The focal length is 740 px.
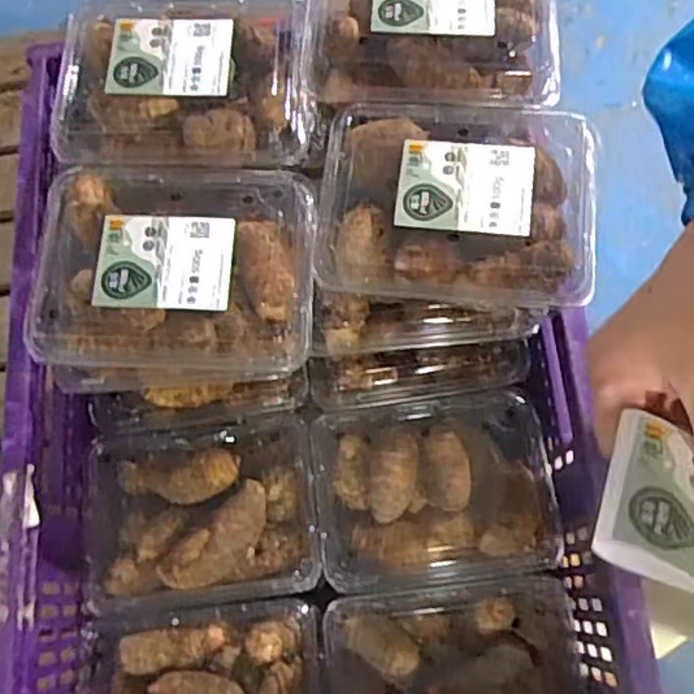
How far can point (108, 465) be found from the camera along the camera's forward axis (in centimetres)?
56.4

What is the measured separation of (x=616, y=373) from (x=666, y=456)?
0.131 ft

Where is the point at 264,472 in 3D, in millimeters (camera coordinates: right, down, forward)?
(-62, 95, 556)

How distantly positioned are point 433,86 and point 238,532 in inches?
13.24

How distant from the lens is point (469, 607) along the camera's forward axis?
0.518 meters

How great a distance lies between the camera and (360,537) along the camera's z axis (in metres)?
0.551

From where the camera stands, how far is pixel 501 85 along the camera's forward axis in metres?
0.478

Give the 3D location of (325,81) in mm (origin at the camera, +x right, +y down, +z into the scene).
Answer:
(-14, -175, 482)

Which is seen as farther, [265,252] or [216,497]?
[216,497]

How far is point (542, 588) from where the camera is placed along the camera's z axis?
1.726ft

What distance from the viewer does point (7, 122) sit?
3.326ft

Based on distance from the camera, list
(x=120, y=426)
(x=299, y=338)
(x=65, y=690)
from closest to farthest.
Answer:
(x=299, y=338) < (x=65, y=690) < (x=120, y=426)

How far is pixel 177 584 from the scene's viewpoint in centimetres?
52.4

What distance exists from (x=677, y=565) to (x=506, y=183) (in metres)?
0.245

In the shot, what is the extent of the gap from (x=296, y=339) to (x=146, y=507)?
8.78 inches

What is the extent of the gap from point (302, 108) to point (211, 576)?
334 millimetres

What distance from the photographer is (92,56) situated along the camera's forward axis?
47.8cm

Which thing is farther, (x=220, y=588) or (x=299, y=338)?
(x=220, y=588)

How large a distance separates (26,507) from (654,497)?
376mm

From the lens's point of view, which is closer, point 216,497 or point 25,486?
point 25,486

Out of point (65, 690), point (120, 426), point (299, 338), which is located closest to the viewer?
point (299, 338)

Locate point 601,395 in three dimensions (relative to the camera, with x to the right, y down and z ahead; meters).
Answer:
(0.113, 0.022, 0.328)

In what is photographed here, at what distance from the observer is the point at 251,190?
0.489m
